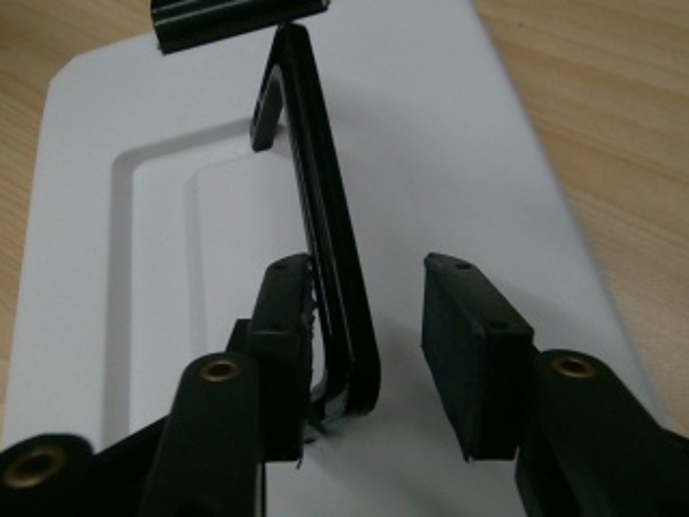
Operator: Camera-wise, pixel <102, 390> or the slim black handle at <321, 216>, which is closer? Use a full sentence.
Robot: Measured from the camera, the closer of pixel <102, 390> and the slim black handle at <321, 216> is the slim black handle at <321, 216>.
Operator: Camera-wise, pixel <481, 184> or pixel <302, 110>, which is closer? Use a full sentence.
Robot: Measured from the camera, the closer of pixel <481, 184> and pixel <302, 110> is pixel <302, 110>.
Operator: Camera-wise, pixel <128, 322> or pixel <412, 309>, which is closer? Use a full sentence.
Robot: Measured from the camera, the closer of pixel <128, 322> and pixel <412, 309> is pixel <412, 309>.
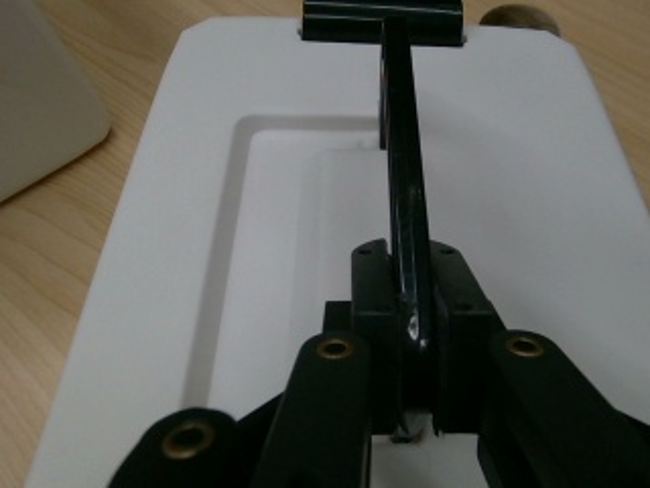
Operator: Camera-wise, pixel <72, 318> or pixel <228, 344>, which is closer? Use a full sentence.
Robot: Measured from the camera, the closer of pixel <72, 318> and pixel <228, 344> is pixel <228, 344>.
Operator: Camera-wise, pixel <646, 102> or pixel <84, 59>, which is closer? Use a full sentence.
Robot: Measured from the camera, the closer of pixel <646, 102> and pixel <84, 59> is pixel <646, 102>.
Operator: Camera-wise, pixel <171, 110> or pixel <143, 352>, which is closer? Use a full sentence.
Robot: Measured from the camera, the closer of pixel <171, 110> and pixel <143, 352> is pixel <143, 352>.
